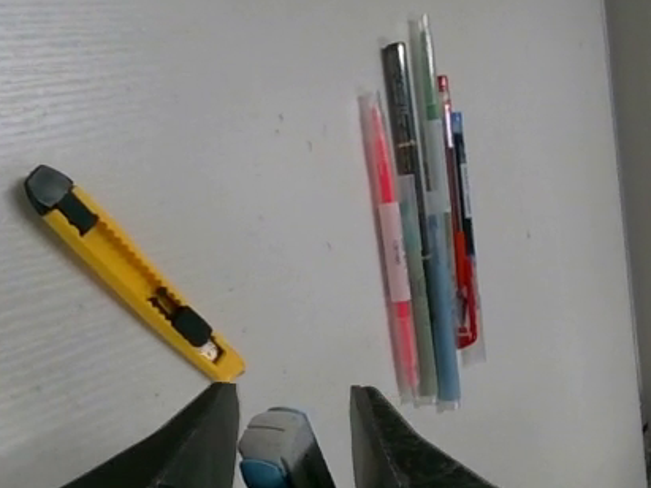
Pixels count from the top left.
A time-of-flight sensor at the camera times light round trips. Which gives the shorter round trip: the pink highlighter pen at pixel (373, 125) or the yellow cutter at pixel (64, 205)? the yellow cutter
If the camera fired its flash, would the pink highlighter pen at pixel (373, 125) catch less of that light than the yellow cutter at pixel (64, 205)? yes
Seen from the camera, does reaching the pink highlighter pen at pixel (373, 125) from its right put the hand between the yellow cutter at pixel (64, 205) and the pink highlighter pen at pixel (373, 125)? no
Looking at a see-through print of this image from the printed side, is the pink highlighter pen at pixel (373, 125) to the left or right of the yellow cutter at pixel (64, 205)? right
